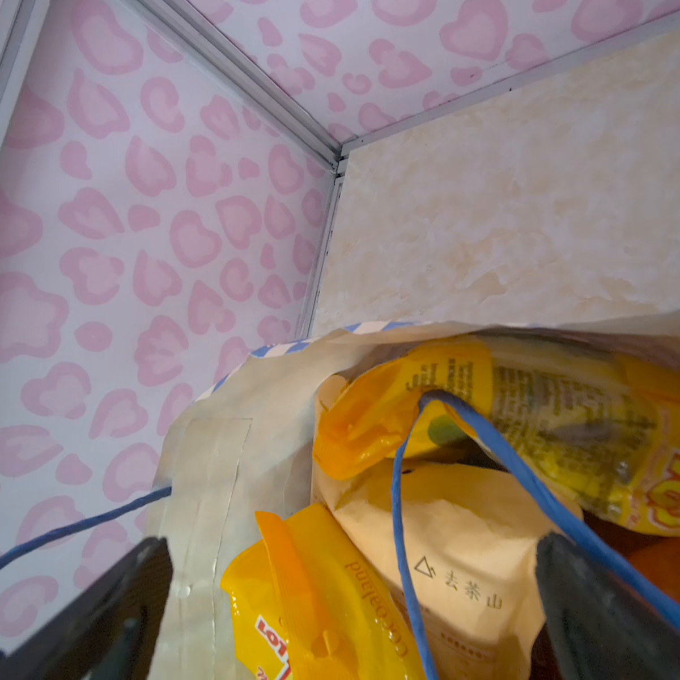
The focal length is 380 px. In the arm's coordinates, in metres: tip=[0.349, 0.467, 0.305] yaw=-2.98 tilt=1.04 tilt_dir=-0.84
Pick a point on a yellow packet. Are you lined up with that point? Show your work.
Yellow packet: at (317, 619)
Going straight down, the gripper lands at: (479, 534)
Offset right in the picture: about -0.067 m
Offset up in the picture: about -0.034 m
Picture right, in the arm's axes = (cos(yaw), sin(yaw)) = (cos(-2.98), sin(-2.98)) = (-0.987, -0.161)
Picture up, in the arm's axes = (-sin(yaw), cos(yaw)) = (0.161, -0.987)
Move = offset right * picture right + offset up * picture up = -0.067 * (-0.987, -0.161) + (-0.034) * (0.161, -0.987) = (0.061, 0.044) m
New position = tip + move = (0.349, 0.467) + (0.061, 0.044) = (0.410, 0.511) m
Length of the move = sqrt(0.061^2 + 0.044^2) = 0.075 m
Lined up (within 0.02 m)? 0.075 >= 0.02, so no
